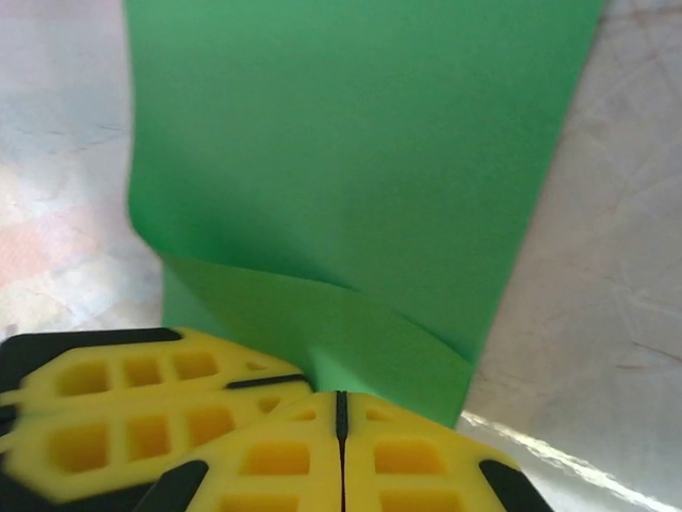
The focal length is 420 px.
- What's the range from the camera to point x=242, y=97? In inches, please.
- 3.4 in.
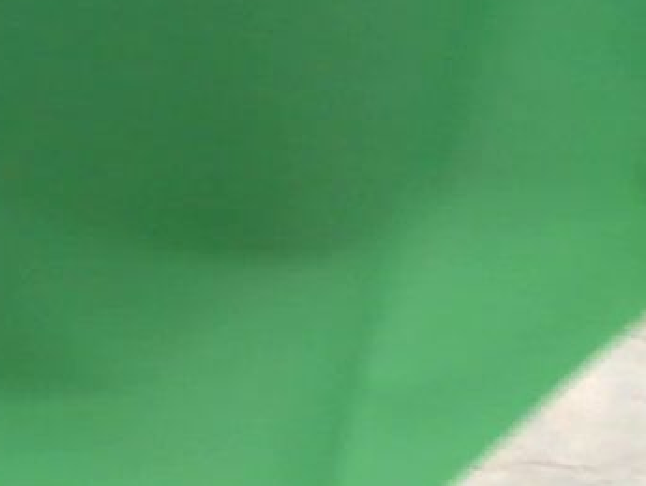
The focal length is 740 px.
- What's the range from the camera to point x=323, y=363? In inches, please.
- 5.7 in.
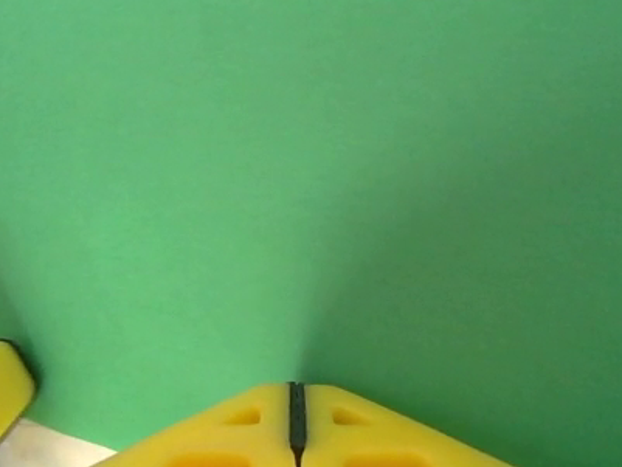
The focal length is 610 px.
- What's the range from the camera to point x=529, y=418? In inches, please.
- 3.0 in.
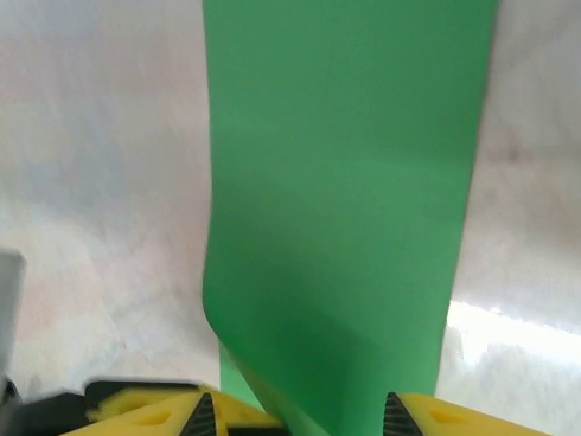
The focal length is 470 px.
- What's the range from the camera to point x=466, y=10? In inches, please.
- 4.5 in.
